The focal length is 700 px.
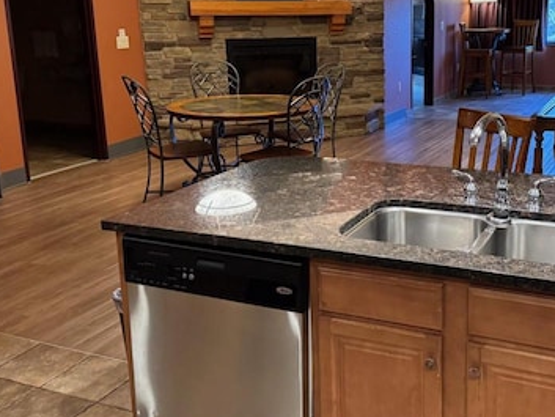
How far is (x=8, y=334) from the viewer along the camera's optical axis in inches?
141

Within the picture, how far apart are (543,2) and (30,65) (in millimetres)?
8119

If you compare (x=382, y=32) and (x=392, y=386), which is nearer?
(x=392, y=386)

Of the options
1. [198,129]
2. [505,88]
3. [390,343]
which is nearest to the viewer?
[390,343]

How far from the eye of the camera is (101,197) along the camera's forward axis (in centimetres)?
585

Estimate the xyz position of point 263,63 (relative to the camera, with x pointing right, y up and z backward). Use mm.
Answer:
(-153, 1618, -7870)

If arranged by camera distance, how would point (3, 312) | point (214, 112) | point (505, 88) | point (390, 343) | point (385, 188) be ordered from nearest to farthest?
point (390, 343) → point (385, 188) → point (3, 312) → point (214, 112) → point (505, 88)

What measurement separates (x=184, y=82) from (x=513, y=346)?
6377 millimetres

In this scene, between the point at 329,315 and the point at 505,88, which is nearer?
the point at 329,315

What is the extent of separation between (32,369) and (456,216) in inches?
79.4

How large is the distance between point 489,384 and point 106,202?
14.4ft

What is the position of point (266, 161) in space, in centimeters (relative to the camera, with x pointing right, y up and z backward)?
(-4, 20, -295)

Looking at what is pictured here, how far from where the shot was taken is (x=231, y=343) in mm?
2083

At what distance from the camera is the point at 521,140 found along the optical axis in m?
2.81

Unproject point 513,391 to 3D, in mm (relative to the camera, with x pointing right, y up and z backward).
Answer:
(581, -450, -1711)

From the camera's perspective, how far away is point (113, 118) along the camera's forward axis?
23.5 ft

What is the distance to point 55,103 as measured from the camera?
8384 mm

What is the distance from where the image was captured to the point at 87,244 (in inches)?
187

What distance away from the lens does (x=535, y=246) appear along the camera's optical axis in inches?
81.8

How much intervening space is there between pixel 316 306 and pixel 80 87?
674 centimetres

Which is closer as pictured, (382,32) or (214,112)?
(214,112)

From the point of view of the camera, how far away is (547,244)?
6.75 feet

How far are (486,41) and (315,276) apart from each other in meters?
10.2
